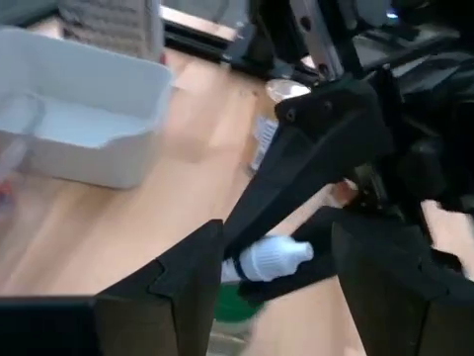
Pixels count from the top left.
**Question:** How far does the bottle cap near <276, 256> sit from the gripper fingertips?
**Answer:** 0.013 m

